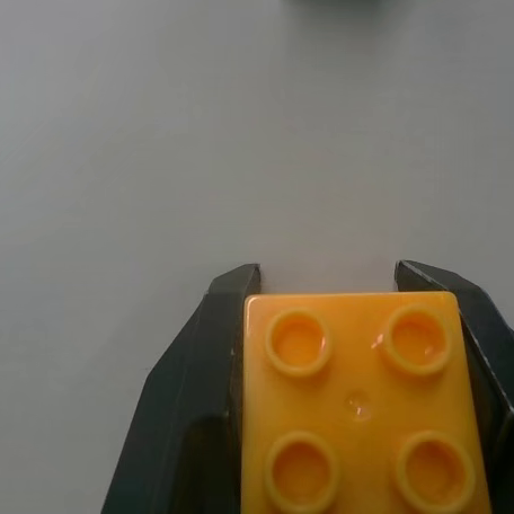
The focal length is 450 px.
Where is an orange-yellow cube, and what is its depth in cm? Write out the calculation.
Location: (360, 418)
Opposite edges: (244, 402), (471, 402)
Apparent size = 471 - 244 = 227 px
True size ~ 3.3 cm
Distance = focal length * true size / apparent size = 450 * 3.3 / 227 = 6.5 cm
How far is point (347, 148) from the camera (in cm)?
11.7
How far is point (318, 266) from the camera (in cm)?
10.5
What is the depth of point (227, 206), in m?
0.110
